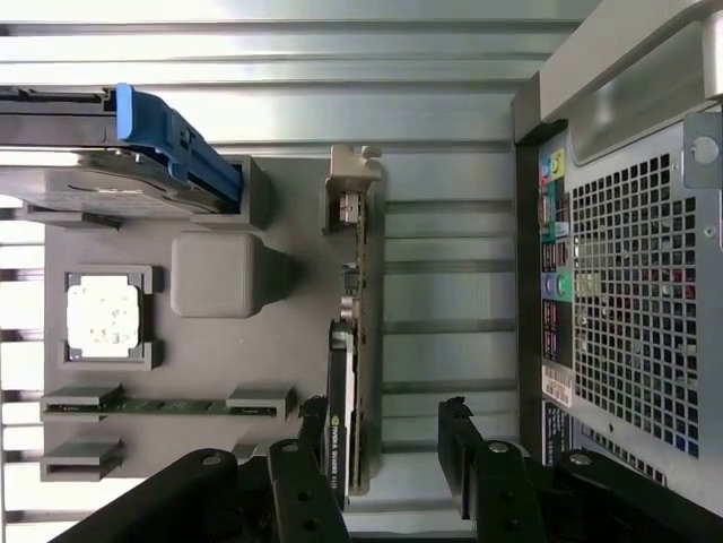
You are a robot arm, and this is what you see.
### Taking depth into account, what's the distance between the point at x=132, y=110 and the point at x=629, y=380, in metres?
approximately 0.215 metres

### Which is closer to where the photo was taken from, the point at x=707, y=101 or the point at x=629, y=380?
the point at x=707, y=101

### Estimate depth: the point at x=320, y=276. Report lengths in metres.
approximately 0.289 metres

